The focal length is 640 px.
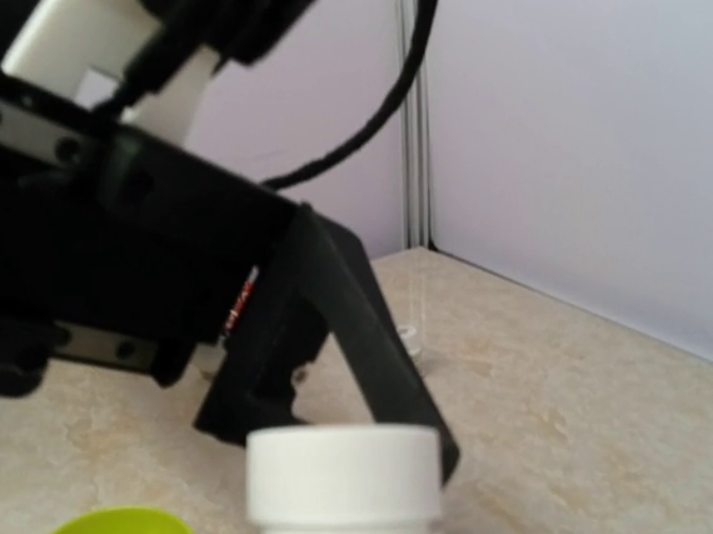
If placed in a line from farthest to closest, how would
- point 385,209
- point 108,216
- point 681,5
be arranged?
1. point 385,209
2. point 681,5
3. point 108,216

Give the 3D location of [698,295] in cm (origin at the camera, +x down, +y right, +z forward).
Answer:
(3.1, 38.1, 66.3)

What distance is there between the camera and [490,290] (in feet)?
2.744

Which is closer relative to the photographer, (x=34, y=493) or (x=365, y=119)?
(x=34, y=493)

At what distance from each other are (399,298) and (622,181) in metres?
0.312

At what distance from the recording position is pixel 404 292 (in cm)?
84.6

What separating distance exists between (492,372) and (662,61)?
37.8 cm

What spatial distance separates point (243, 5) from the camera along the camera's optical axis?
129 millimetres

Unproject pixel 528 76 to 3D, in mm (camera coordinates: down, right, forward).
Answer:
(-245, 222, 793)

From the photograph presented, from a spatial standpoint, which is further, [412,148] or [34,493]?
[412,148]

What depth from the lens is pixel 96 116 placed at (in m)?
0.140

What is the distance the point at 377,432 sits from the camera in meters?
0.082

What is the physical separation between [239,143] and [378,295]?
73.4 centimetres

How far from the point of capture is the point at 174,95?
0.156 metres

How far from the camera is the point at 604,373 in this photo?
62.6 centimetres

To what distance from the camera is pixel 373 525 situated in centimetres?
7.6

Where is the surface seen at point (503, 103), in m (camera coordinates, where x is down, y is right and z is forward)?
(-0.222, 0.200, 0.843)

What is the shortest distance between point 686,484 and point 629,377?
168 mm

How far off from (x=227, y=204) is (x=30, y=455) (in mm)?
502

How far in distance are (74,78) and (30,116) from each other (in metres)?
0.018

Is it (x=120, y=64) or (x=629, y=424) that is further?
(x=629, y=424)

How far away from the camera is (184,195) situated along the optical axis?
0.472 feet

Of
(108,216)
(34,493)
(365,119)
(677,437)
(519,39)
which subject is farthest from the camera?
(365,119)
